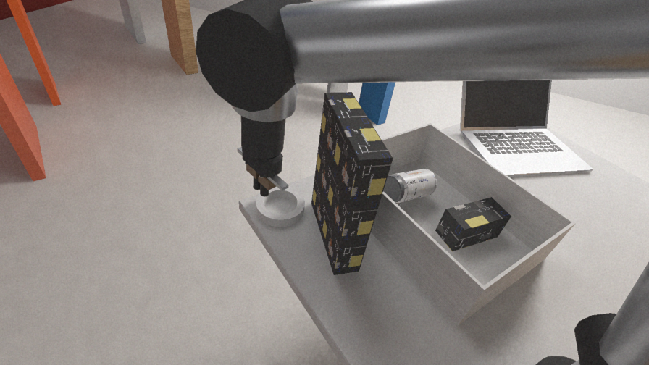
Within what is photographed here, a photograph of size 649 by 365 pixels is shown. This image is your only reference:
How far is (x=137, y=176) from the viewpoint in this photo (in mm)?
1769

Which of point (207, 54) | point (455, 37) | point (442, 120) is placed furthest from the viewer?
point (442, 120)

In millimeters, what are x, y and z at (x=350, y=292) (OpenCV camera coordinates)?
(49, 208, 676)

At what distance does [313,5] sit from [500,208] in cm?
64.6

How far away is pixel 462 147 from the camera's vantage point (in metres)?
0.877

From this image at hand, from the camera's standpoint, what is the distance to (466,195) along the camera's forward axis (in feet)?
2.989

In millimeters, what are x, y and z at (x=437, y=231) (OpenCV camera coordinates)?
(256, 111, 806)

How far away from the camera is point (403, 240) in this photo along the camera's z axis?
2.313 feet

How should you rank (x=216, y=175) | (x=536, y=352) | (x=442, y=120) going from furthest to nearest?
1. (x=442, y=120)
2. (x=216, y=175)
3. (x=536, y=352)

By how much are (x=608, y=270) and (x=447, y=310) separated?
16.67 inches

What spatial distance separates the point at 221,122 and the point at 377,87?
1003 mm

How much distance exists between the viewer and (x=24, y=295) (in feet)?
4.136

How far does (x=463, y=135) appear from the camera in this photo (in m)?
1.131

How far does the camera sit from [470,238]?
0.766m

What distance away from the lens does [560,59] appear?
0.261 m

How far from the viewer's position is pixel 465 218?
75.2cm

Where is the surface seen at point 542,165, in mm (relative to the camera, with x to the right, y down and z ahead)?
(642, -50, 1047)

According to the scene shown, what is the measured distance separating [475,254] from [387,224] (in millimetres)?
216

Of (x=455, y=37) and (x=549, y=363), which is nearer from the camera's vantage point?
(x=455, y=37)

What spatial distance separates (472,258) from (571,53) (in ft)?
1.930

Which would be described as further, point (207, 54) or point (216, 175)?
point (216, 175)

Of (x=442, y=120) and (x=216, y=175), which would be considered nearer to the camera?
(x=216, y=175)

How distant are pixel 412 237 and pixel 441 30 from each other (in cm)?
46.4
